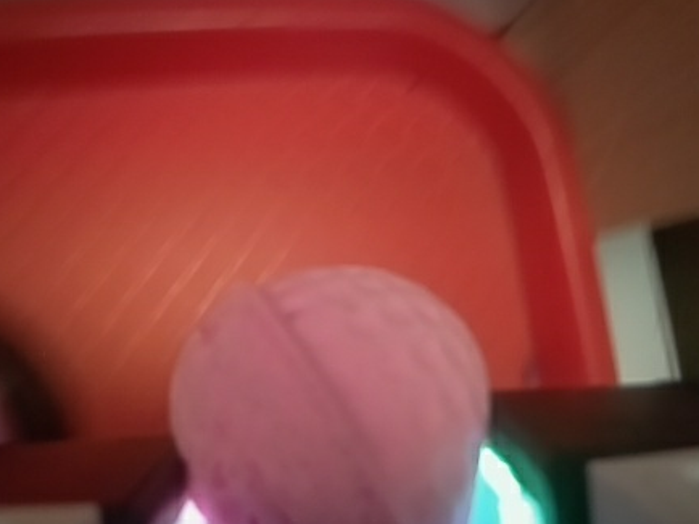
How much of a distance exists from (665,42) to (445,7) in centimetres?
6.1

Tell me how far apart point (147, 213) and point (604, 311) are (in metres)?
0.131

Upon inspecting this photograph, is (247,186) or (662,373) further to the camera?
(662,373)

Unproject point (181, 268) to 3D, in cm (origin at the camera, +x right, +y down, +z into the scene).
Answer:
(-4.4, 0.2, 13.9)

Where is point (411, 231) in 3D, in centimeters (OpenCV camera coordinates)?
(1.8, -0.9, 15.9)

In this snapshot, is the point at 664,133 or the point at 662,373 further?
the point at 662,373

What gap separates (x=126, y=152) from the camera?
139mm

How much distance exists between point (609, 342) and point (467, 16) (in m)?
0.108

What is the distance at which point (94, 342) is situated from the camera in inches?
5.12

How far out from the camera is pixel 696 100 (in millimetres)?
121

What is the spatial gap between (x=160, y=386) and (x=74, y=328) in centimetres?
2.6

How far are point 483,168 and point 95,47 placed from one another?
0.379ft

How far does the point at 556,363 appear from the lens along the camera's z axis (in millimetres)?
158

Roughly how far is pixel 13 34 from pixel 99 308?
0.069 m

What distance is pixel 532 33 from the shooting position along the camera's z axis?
16.6 centimetres

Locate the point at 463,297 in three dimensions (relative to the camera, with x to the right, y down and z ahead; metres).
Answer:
(0.034, 0.011, 0.161)

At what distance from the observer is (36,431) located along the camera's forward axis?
0.122 m

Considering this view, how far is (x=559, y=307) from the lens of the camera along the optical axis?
156 mm

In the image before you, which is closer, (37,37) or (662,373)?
(37,37)

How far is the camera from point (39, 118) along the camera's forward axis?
13.4 cm

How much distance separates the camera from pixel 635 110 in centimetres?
13.8
